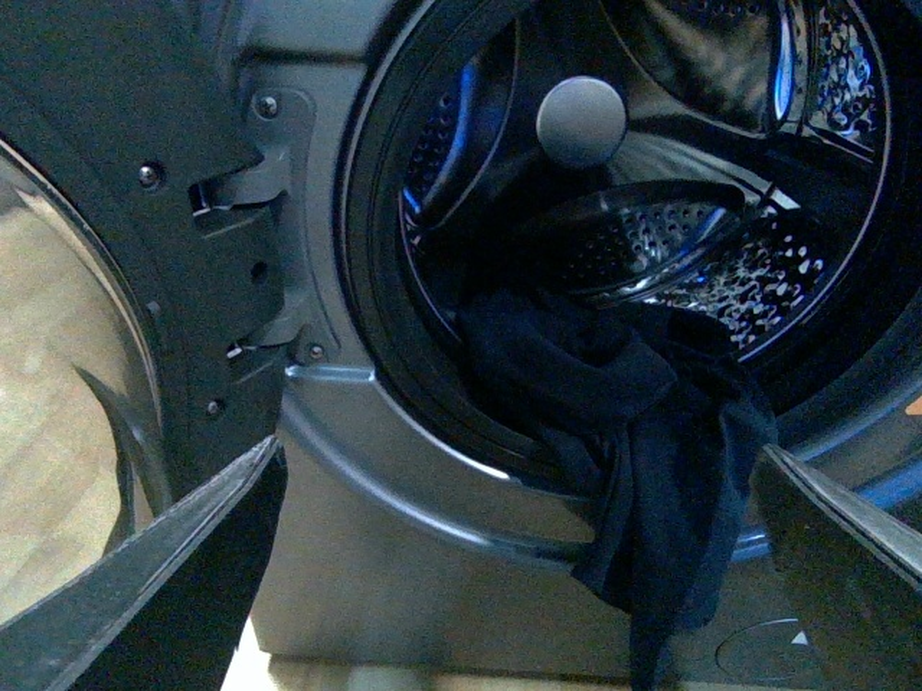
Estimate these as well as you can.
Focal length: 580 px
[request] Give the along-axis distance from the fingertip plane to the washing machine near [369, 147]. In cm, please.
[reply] about 22.2 cm
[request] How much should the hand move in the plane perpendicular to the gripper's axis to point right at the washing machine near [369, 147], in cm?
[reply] left by 5.5 cm, up by 1.3 cm
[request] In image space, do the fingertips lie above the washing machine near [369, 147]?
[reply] no
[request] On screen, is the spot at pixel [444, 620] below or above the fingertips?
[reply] below
